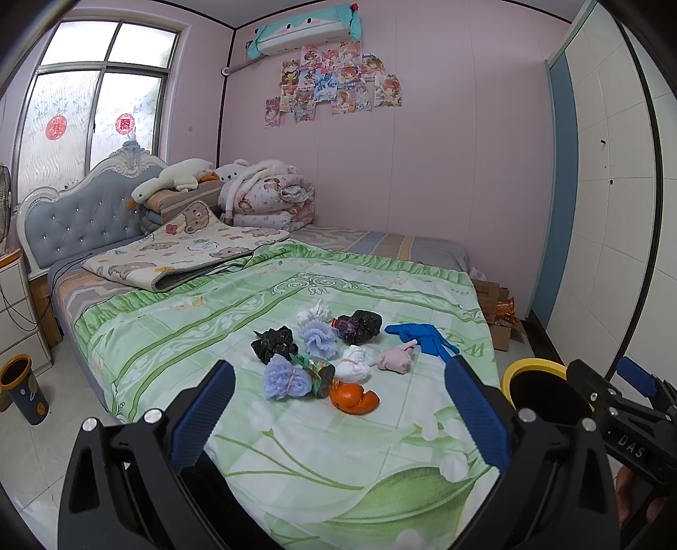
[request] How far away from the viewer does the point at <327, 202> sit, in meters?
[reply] 2.018 meters
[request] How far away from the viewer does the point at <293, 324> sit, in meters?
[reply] 0.571 meters
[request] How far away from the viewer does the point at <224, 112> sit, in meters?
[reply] 2.085 meters
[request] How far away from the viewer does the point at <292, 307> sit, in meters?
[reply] 0.653 meters
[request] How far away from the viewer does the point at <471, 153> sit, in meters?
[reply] 1.456 meters
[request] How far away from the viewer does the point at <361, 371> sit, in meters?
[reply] 0.388 meters
